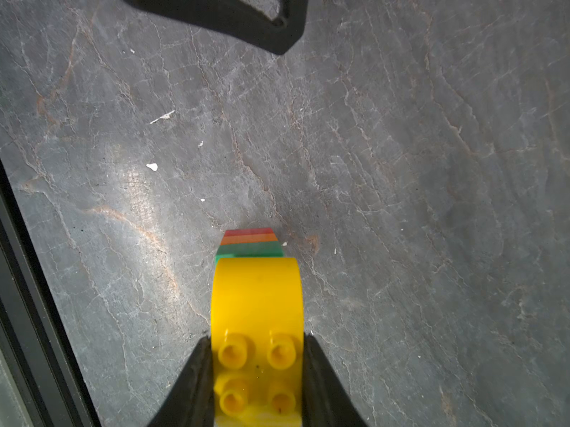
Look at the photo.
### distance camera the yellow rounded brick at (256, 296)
~8.2 cm.

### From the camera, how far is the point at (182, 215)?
~22.6 cm.

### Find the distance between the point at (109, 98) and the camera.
~20.3 cm.

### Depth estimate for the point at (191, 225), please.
~22.8 cm.

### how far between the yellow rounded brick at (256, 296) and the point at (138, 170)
~19.7 cm.

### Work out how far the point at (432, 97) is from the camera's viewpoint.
~25.0 cm.

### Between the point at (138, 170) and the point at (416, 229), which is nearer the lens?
The point at (138, 170).

